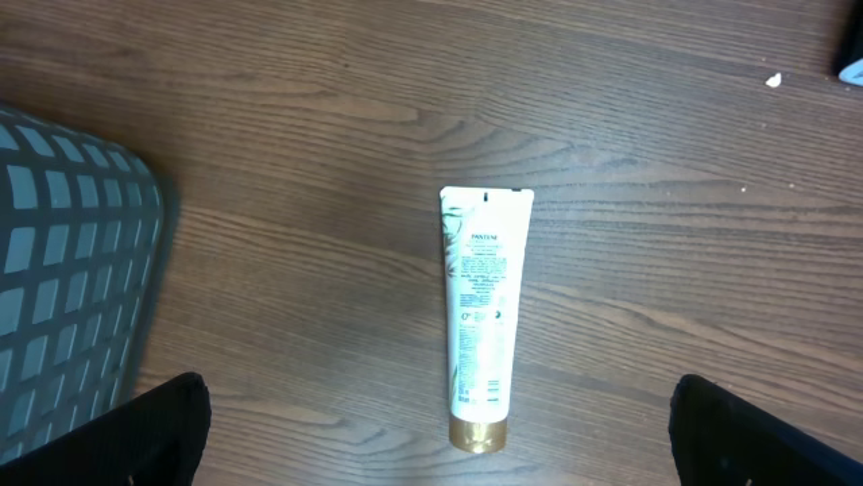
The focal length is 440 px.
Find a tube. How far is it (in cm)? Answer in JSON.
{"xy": [483, 213], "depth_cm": 36.5}
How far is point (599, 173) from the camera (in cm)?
36.8
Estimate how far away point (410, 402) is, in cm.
40.0
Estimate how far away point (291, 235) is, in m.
0.392
